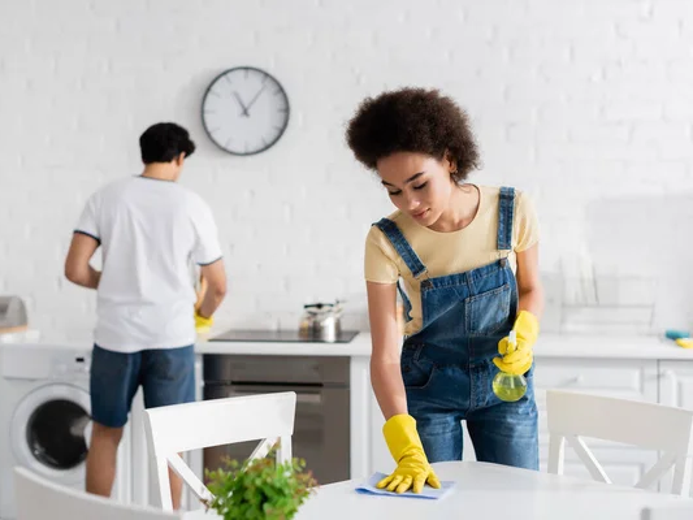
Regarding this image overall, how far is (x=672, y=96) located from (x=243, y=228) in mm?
1907

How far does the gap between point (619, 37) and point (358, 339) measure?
1687 mm

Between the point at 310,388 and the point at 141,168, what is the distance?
133 cm

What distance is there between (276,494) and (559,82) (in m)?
3.25

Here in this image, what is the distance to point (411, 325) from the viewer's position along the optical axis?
2162mm

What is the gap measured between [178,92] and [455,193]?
2472 mm

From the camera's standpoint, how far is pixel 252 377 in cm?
367

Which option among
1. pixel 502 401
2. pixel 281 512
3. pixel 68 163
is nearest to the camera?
pixel 281 512

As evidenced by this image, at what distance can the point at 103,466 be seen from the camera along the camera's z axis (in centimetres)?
342

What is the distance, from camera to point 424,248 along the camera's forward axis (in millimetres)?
2084

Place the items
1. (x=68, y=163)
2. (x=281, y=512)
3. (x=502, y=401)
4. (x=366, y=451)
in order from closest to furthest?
(x=281, y=512), (x=502, y=401), (x=366, y=451), (x=68, y=163)

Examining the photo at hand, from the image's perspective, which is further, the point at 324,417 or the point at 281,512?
the point at 324,417

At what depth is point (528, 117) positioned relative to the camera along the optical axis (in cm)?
410

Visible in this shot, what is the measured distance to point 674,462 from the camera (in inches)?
79.9

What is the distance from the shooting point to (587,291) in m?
4.02

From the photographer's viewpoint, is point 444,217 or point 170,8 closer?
point 444,217

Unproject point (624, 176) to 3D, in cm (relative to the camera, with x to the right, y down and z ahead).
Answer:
(117, -35, 407)

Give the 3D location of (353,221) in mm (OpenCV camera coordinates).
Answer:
(28, -167, 4180)

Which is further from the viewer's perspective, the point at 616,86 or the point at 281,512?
the point at 616,86

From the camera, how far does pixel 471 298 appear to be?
2090 millimetres

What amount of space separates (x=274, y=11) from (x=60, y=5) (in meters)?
0.99

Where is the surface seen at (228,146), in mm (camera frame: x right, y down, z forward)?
(-522, -502, 4228)

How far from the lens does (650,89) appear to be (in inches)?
159
